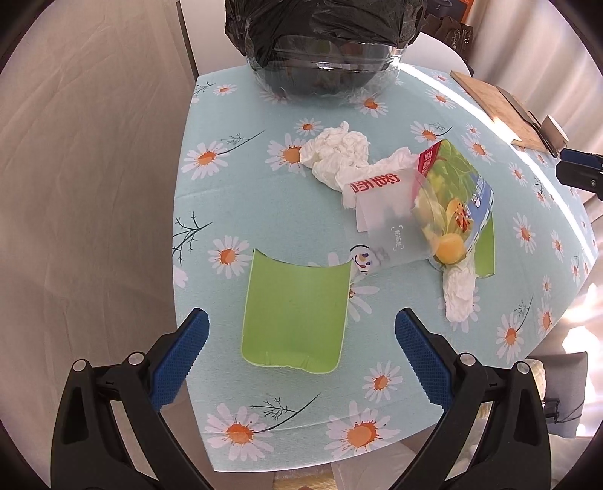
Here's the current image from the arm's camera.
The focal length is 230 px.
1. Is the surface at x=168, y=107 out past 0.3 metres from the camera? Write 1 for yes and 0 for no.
1
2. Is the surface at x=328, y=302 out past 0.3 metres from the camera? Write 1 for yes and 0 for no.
0
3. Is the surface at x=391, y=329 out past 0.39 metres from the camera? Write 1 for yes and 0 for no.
0
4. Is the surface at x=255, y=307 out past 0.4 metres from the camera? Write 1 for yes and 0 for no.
0
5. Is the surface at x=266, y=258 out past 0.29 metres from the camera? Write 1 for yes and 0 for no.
0
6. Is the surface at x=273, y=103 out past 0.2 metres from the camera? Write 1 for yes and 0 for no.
1
